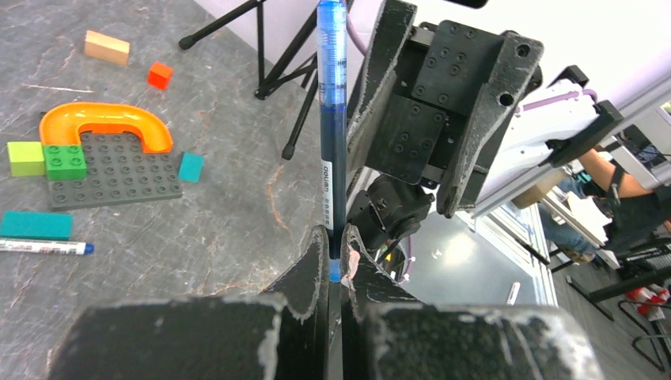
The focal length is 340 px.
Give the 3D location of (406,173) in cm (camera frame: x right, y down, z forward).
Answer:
(4.2, -1.1, 22.1)

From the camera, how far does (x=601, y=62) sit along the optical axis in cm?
58.3

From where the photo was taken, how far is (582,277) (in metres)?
3.080

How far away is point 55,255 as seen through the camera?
1.057 feet

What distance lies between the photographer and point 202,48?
2.022ft

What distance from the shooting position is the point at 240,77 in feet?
2.081

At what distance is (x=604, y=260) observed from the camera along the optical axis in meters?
3.481

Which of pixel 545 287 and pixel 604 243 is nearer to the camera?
pixel 545 287

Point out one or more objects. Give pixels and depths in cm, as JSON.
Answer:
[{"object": "grey studded plate", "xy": [111, 170], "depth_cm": 38.8}, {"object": "blue pen", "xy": [331, 142], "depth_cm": 12.5}]

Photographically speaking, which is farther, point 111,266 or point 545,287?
point 545,287

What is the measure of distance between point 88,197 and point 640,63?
829 mm

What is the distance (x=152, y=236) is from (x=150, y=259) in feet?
0.091

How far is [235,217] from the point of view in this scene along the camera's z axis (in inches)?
17.98

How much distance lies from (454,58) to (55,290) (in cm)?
38.3

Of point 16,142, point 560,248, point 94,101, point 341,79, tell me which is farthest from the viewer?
point 560,248

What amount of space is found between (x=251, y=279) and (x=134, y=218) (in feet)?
0.493

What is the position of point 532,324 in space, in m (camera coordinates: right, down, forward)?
(0.018, 0.013, 0.032)

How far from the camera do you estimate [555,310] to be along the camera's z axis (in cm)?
3.3
